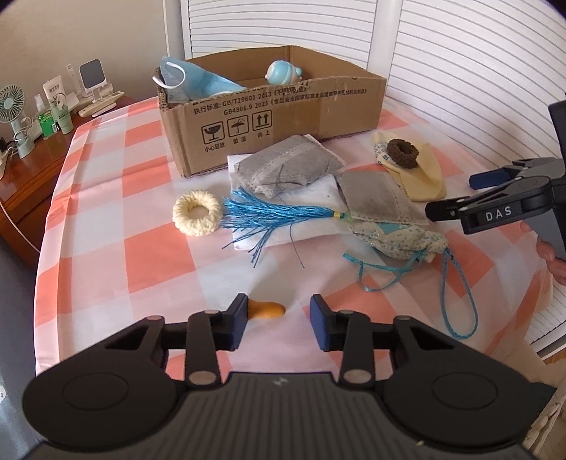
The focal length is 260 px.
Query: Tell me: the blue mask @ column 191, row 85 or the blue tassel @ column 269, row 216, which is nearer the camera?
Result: the blue tassel
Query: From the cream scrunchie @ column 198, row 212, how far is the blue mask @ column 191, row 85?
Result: around 203 millimeters
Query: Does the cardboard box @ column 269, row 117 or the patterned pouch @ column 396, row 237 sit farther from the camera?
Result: the cardboard box
